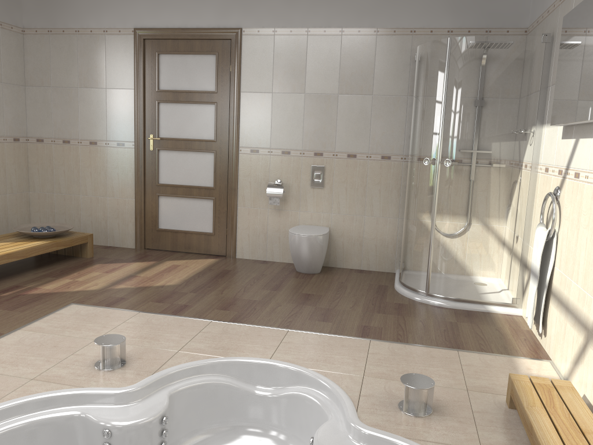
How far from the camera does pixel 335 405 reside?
2359 millimetres

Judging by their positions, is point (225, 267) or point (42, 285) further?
point (225, 267)

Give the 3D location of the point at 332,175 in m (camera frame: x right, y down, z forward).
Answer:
(0.32, -0.42, 4.67)

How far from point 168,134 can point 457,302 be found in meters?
3.07

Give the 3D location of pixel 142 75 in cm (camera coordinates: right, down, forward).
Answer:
(-147, -141, 491)

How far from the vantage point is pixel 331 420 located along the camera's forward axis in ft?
7.38

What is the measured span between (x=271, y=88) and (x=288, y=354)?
270 centimetres

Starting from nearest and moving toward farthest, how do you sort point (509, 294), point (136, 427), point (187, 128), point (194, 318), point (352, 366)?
point (136, 427), point (352, 366), point (194, 318), point (509, 294), point (187, 128)

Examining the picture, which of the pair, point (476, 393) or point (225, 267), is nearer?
point (476, 393)

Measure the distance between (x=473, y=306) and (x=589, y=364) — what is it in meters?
1.37

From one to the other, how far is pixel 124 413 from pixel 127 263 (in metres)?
2.52

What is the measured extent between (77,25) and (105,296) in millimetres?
2892

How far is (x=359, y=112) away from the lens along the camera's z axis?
454 cm

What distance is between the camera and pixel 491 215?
11.8ft

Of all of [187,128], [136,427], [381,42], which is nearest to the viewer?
[136,427]

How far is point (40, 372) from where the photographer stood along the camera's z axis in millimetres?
2469

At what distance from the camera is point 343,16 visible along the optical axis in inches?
175

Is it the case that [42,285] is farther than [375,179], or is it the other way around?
[375,179]

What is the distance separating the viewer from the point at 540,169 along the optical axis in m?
3.45

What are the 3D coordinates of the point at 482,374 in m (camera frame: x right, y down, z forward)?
(0.97, 0.79, 2.66)

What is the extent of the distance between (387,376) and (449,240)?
4.73ft

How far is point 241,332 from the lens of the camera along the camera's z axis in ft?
10.1

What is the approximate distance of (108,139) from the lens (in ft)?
16.7
